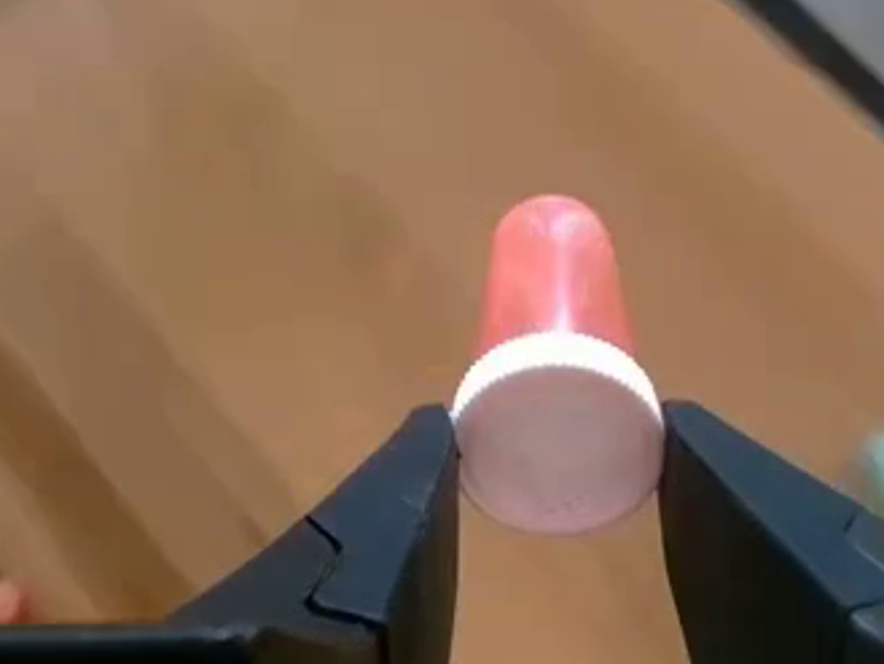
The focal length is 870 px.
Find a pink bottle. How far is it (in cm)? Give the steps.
Location: (557, 409)
Edge pixels: (463, 379), (630, 353)
Size in the image = sqrt((630 - 463)^2 + (379 - 353)^2) = 169 px
Real size: about 2.0 cm
Distance = focal length * real size / size in the image = 870 * 2.0 / 169 = 10.3 cm
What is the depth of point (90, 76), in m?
0.287
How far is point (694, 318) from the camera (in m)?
0.245
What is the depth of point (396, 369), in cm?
25.8
